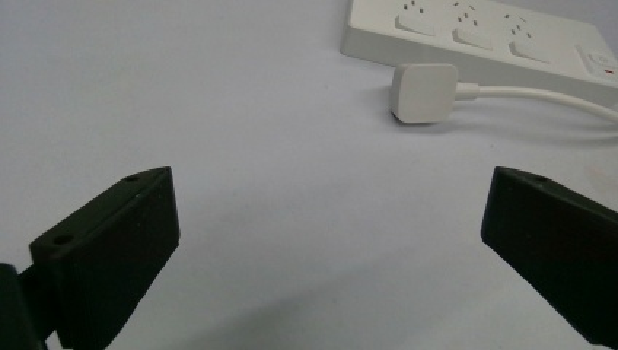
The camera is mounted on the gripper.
Tell me: the white plug at (424,91) or the spot at (378,298), which is nearer the camera?
[A] the white plug at (424,91) [B] the spot at (378,298)
B
Compute the depth of the spot at (241,137) in camera coordinates.
[A] 4 inches [B] 7 inches
B
How far are the spot at (286,156) and the white plug at (424,91) from each other?
[A] 1 inch [B] 2 inches [C] 4 inches [D] 7 inches
C
What distance separates the spot at (10,98) from the camera?
[A] 15 inches [B] 70 inches [C] 32 inches [D] 7 inches
D
Who is nearer to the camera, the spot at (133,140) or the spot at (89,57)?
[A] the spot at (133,140) [B] the spot at (89,57)
A
